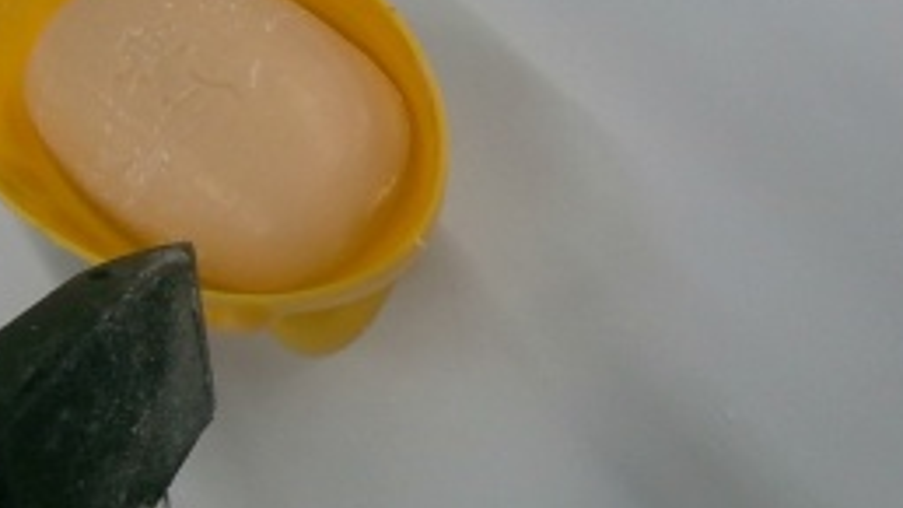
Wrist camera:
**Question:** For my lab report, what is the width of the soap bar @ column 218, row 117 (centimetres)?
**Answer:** 6 cm

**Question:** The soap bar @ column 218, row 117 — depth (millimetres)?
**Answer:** 144 mm

